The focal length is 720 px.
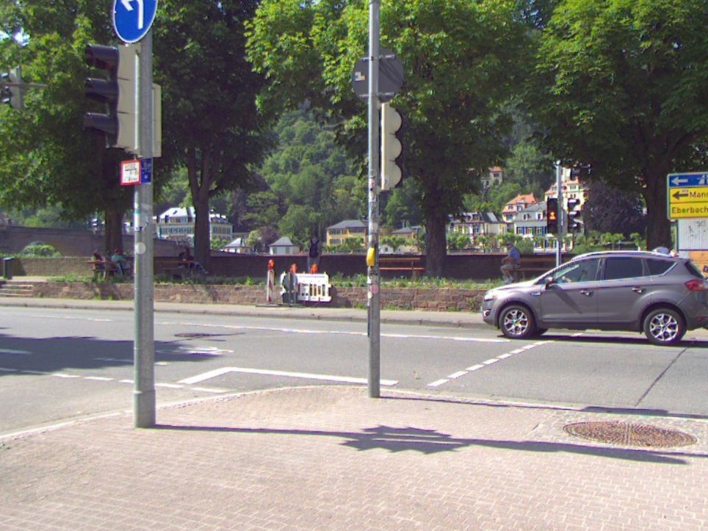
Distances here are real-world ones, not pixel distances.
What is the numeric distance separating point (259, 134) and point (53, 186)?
973 cm

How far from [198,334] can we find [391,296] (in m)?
9.08

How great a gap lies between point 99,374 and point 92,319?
26.3ft

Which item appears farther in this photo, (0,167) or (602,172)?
(0,167)

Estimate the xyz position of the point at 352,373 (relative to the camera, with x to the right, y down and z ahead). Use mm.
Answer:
(-32, 1336, 9380)

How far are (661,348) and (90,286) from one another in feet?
73.2

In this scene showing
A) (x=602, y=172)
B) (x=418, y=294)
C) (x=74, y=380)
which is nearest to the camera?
(x=74, y=380)

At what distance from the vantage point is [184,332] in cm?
1430

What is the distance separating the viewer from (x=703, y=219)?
18.5 meters

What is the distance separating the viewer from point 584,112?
925 inches

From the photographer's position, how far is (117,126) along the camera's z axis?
6008 millimetres

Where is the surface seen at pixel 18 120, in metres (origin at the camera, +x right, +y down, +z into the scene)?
(-13.93, -5.80, 29.59)

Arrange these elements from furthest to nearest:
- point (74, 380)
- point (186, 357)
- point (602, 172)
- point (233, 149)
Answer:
point (233, 149) > point (602, 172) > point (186, 357) > point (74, 380)

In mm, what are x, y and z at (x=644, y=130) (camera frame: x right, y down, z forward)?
(9709, -4346, 24403)

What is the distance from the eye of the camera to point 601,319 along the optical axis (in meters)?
13.8

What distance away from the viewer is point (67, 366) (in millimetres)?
10209

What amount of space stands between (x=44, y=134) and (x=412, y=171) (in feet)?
62.9

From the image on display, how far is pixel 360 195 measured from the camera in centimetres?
769

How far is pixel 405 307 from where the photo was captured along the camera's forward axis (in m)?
20.5

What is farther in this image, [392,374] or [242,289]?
[242,289]

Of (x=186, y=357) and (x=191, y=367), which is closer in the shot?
(x=191, y=367)

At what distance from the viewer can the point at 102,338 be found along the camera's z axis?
1332cm

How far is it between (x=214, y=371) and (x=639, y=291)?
8.15 meters
